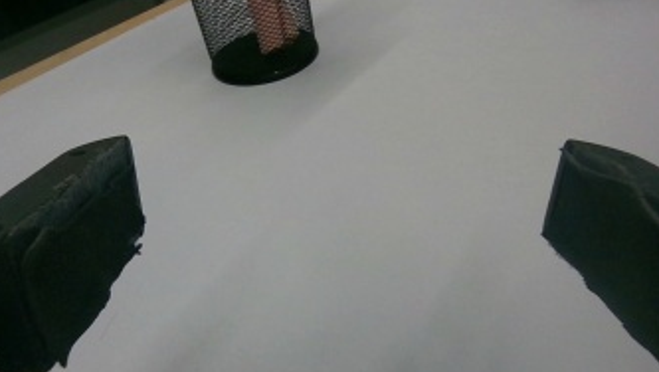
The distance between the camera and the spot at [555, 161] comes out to 20.8 centimeters.
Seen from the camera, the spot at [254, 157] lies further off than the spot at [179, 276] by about 5.6 centimeters.
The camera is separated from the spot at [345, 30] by 35.1 centimeters.
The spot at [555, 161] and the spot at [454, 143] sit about 4.8 centimeters from each other.
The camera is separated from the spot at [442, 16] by 34.6 centimeters.
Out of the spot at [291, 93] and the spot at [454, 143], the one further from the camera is the spot at [291, 93].
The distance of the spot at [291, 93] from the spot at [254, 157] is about 6.8 centimeters.
